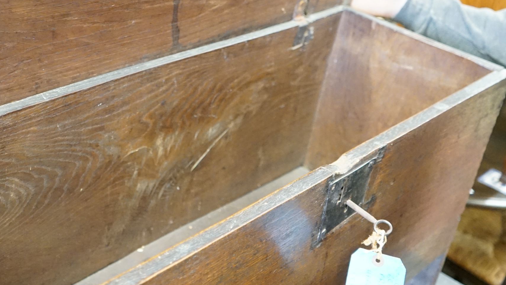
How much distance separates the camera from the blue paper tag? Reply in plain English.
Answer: Relative to the camera, the blue paper tag sits at a depth of 1.2 m.
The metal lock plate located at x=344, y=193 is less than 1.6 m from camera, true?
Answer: Yes.
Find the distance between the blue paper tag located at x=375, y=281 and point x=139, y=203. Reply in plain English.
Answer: The Euclidean distance from the blue paper tag located at x=375, y=281 to point x=139, y=203 measures 0.5 m.
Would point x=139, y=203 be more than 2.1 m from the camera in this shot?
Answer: No.
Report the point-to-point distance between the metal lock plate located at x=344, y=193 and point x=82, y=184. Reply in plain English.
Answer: The metal lock plate located at x=344, y=193 and point x=82, y=184 are 0.4 m apart.
